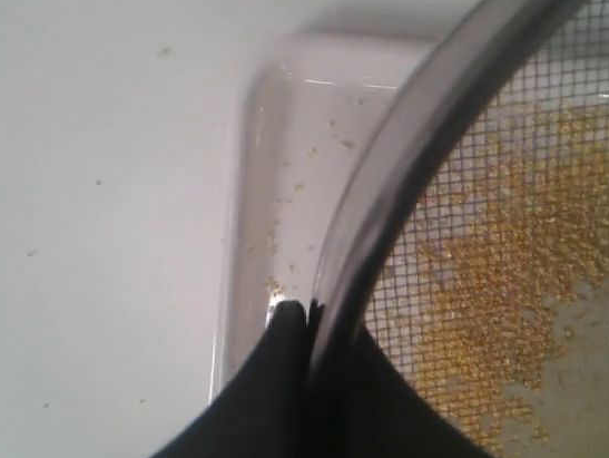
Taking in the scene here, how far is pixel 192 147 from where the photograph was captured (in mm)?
223

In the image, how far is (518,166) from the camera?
216 millimetres

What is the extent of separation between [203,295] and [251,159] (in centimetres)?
6.2

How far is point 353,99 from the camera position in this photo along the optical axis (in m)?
0.214

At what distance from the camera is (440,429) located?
7.3 cm

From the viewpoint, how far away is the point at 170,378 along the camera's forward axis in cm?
24.6

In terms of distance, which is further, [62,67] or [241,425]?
[62,67]

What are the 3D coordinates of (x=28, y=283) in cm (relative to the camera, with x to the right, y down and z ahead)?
(-11.9, 2.3, 24.0)

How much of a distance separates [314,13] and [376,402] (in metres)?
0.168

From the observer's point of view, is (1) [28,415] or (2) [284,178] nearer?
(2) [284,178]

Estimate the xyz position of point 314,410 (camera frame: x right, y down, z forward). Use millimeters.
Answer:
(2, 28, 87)

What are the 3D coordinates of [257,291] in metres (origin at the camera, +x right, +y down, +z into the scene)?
(-0.020, 0.026, 0.232)

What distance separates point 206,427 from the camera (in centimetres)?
7.3

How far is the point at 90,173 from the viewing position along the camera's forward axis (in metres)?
0.228

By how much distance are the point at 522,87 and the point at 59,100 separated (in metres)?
0.183

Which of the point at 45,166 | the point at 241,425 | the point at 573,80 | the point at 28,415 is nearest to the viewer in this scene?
the point at 241,425

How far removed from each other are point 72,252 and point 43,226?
0.053ft

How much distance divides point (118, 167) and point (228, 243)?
0.055 m

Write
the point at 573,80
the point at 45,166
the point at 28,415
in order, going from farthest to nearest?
the point at 28,415, the point at 45,166, the point at 573,80

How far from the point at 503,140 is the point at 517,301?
0.064 m

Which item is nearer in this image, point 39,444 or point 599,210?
point 599,210

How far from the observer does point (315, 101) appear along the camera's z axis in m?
0.215

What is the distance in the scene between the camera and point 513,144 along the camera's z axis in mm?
215
